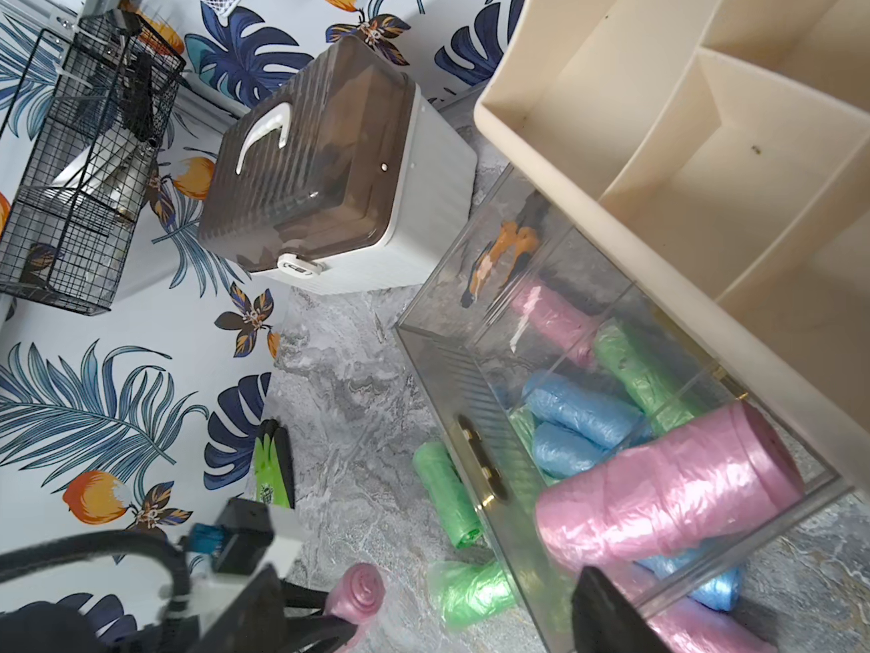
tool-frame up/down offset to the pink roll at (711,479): down 1.0 inches
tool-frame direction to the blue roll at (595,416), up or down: down
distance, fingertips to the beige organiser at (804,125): 5.8 inches
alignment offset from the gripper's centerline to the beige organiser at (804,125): right 3.9 inches, then up 3.2 inches
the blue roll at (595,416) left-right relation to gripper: right
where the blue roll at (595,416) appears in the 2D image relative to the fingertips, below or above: above
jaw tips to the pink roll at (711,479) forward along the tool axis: 2.4 inches
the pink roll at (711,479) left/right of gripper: right
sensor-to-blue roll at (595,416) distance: 14.4 inches
